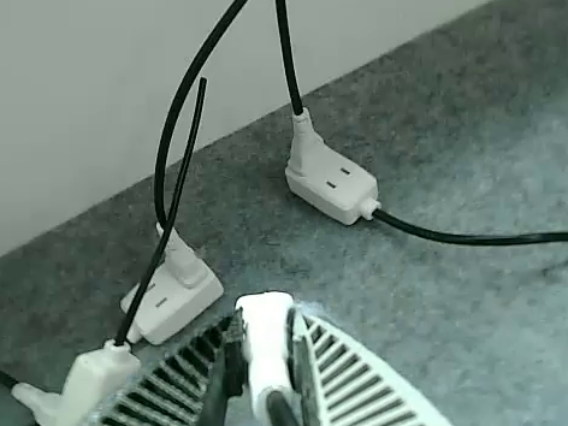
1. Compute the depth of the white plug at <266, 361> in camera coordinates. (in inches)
4.7 in
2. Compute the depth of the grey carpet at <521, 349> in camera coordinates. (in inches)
9.7 in
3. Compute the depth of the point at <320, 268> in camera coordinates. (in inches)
11.5 in
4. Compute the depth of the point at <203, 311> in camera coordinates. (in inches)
11.6 in
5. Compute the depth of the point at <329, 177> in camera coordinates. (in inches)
11.9 in
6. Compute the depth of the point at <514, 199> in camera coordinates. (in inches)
11.6 in
